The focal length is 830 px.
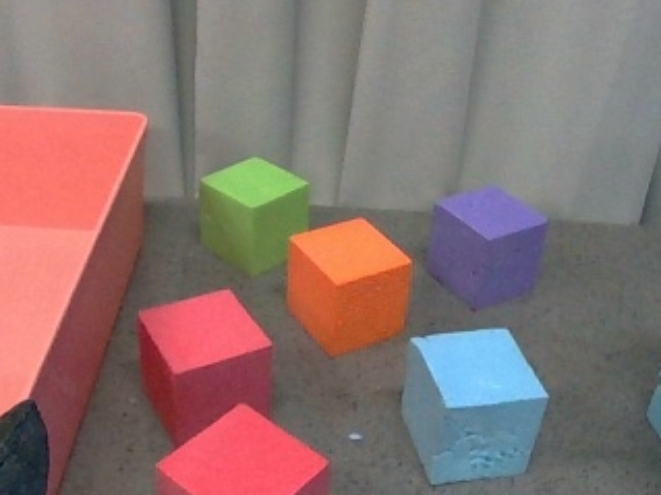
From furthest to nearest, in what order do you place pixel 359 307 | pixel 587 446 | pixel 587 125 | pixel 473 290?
pixel 587 125, pixel 473 290, pixel 359 307, pixel 587 446

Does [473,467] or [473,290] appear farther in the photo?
[473,290]

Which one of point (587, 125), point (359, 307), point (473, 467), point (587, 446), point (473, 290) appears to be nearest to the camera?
point (473, 467)

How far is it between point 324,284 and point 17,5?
1.095 feet

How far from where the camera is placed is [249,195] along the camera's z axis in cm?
60.5

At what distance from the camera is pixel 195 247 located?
2.151 feet

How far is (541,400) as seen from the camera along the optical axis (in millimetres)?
441

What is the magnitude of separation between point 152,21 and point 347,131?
0.182 metres

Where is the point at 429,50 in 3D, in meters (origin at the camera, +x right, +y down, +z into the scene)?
(0.076, -0.151, 0.647)

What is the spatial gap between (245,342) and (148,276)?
0.590ft

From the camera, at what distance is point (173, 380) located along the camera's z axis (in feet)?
1.446

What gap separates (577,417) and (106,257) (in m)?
0.309

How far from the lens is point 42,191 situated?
2.101ft

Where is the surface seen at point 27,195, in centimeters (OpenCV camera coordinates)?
(-23.7, -4.0, 64.2)

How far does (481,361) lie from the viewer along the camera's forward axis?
1.507ft

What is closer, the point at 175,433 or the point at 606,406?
the point at 175,433

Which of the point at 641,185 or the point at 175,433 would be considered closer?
the point at 175,433

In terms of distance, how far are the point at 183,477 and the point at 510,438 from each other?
183mm

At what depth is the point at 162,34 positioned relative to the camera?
65.0cm

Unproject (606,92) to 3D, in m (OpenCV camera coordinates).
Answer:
(0.216, -0.121, 0.659)

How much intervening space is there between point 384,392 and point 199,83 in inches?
11.49

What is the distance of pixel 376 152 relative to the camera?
0.699 m

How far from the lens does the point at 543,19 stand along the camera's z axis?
644mm
